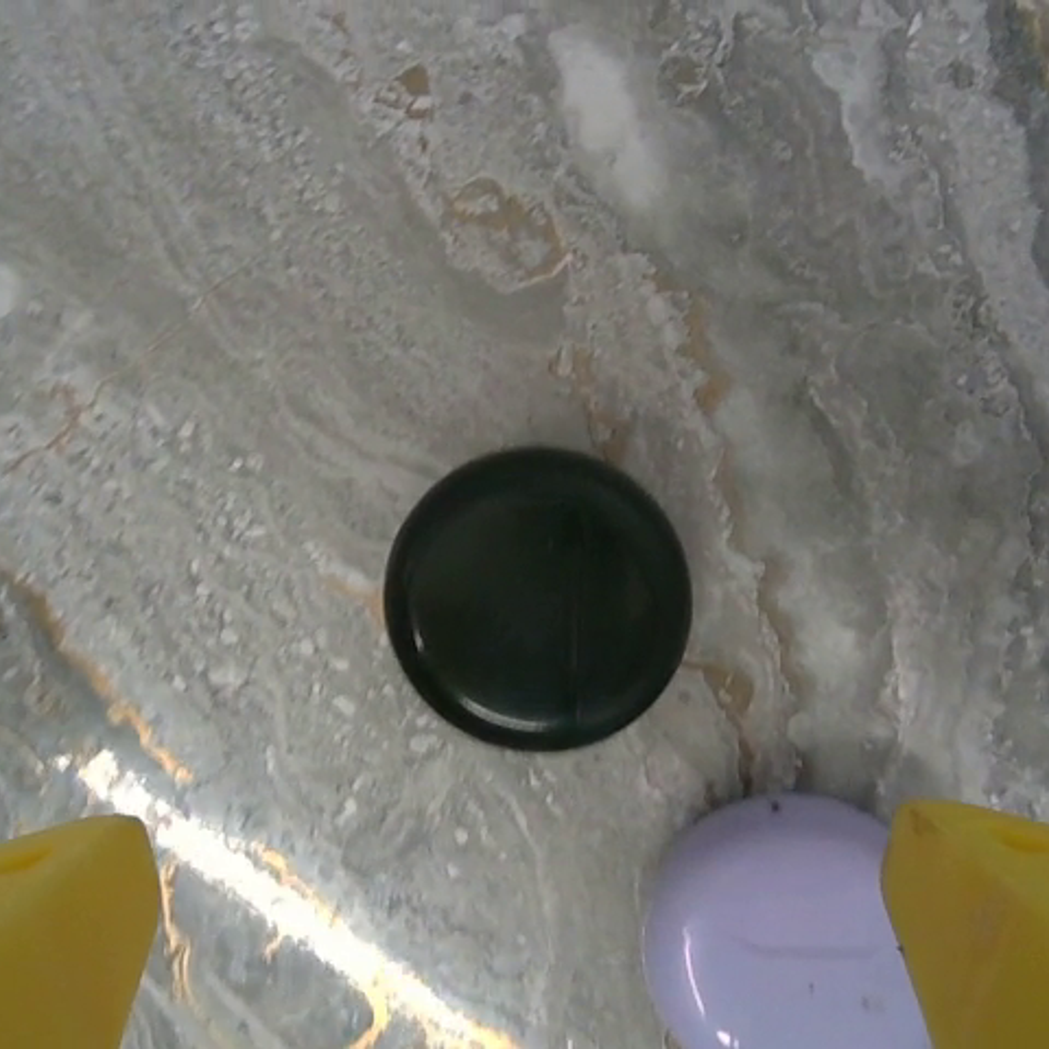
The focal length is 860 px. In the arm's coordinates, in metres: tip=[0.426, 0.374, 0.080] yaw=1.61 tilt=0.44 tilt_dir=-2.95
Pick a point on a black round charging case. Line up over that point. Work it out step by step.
Black round charging case: at (538, 597)
Spot straight below the gripper: (538, 747)
Gap right in the image ≈ 0.001 m
Gap up in the image ≈ 0.024 m
Image right, in the arm's axes = (cos(yaw), sin(yaw)) = (cos(1.61), sin(1.61)) = (-0.039, 0.999)
Image up, in the arm's axes = (-sin(yaw), cos(yaw)) = (-0.999, -0.039)
Move = gap right × image right + gap up × image up = 0.001 × (-0.039, 0.999) + 0.024 × (-0.999, -0.039) = (-0.024, 0.000) m
Goal = tip + move = (0.426, 0.374) + (-0.024, 0.000) = (0.402, 0.374) m
Distance to move = √((-0.024)² + 0.000²) = 0.024 m
Already lined up (within 0.02 m)? 0.024 ≥ 0.02, so no
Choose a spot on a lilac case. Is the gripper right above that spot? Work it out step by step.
Lilac case: at (781, 929)
Spot straight below the gripper: (538, 747)
Gap right in the image ≈ 0.037 m
Gap up in the image ≈ -0.028 m
Image right, in the arm's axes = (cos(yaw), sin(yaw)) = (cos(1.61), sin(1.61)) = (-0.039, 0.999)
Image up, in the arm's axes = (-sin(yaw), cos(yaw)) = (-0.999, -0.039)
Move = gap right × image right + gap up × image up = 0.037 × (-0.039, 0.999) + (-0.028) × (-0.999, -0.039) = (0.027, 0.038) m
Goal = tip + move = (0.426, 0.374) + (0.027, 0.038) = (0.453, 0.412) m
Distance to move = √(0.027² + 0.038²) = 0.047 m
Lined up (within 0.02 m)? 0.047 ≥ 0.02, so no
